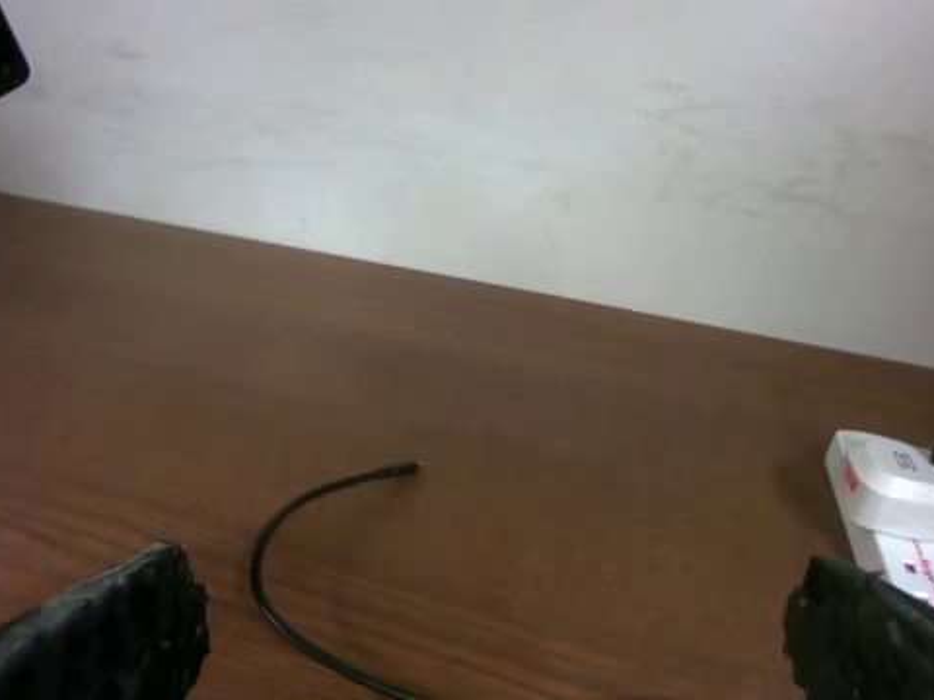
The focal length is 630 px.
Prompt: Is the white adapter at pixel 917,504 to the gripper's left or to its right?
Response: right

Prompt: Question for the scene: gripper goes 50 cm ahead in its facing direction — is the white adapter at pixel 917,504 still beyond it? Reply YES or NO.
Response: NO

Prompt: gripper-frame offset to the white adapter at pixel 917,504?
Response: 21.3 cm to the right, 13.7 cm down, 19.1 cm forward

